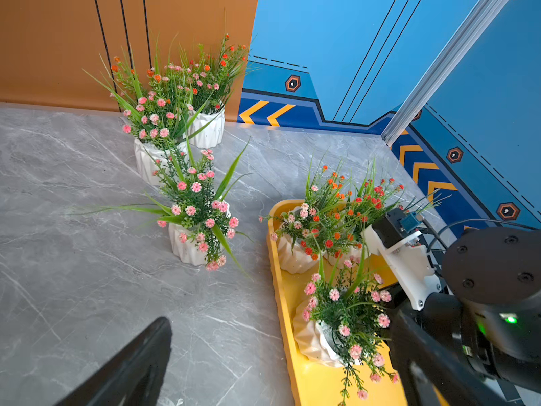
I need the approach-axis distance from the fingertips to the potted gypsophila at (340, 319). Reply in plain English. Along where the gripper points, the separation between its tips and the potted gypsophila at (340, 319) is 0.111 meters.
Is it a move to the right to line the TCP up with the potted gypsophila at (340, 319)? yep
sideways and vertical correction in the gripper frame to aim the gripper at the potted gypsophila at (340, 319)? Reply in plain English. In gripper coordinates, pointing the fingers straight at the potted gypsophila at (340, 319) calls for a shift of 0.066 meters right and 0.143 meters down.
